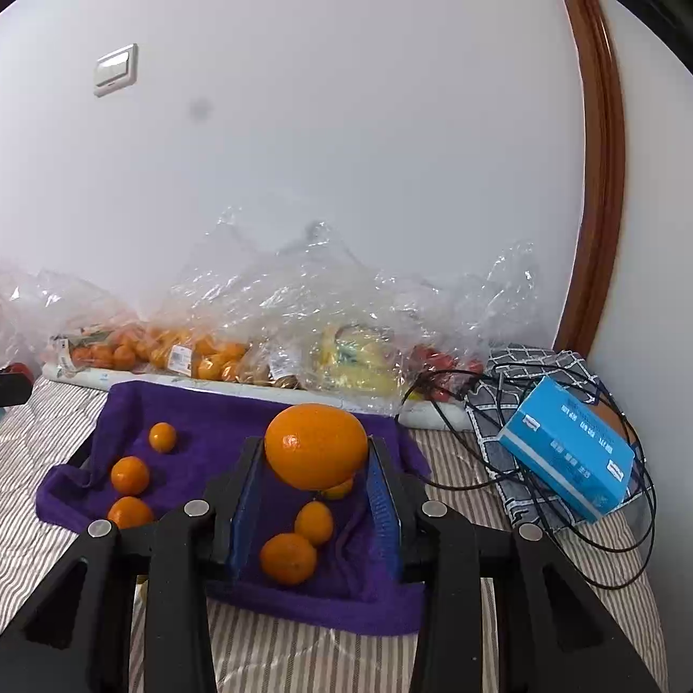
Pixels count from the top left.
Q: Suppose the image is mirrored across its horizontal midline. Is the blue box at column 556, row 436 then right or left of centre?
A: right
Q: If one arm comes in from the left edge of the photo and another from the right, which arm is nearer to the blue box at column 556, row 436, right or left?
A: right
